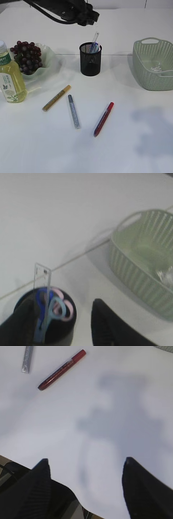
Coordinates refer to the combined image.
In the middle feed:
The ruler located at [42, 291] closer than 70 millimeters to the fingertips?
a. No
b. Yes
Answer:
a
